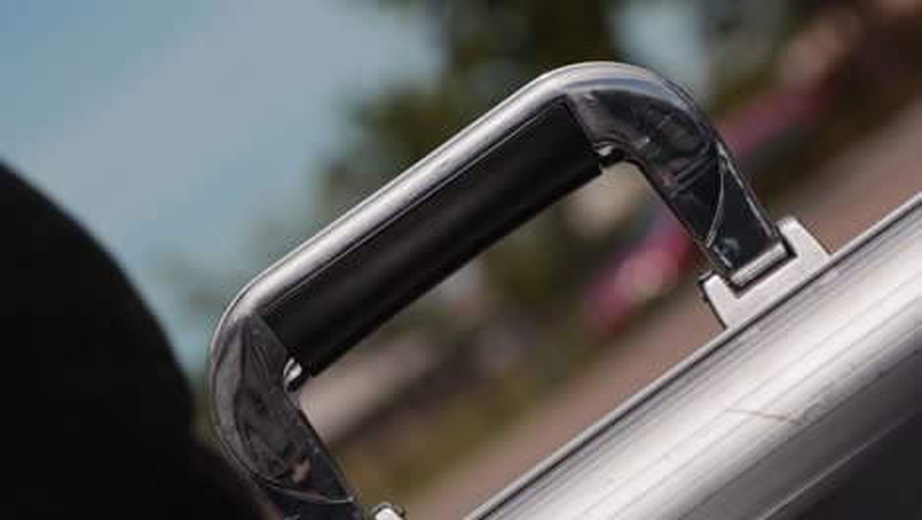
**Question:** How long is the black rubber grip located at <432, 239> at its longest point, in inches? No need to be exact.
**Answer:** 3

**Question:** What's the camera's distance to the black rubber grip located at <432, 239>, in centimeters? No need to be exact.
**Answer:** 63

